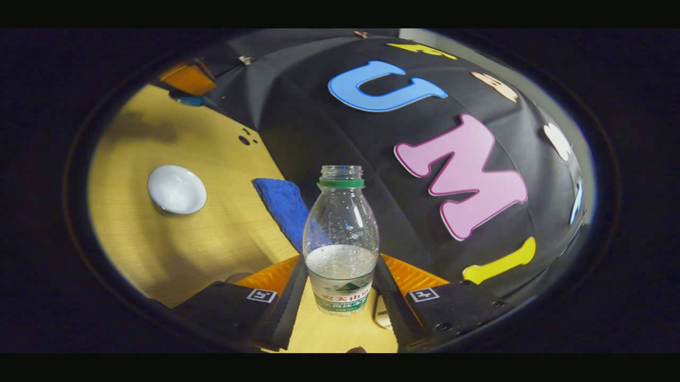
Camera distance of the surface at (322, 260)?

11.9 cm or so.

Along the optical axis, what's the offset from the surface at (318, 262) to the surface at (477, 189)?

I'd say 25.7 cm.

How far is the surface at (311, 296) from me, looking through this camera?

Maybe 28.3 cm.

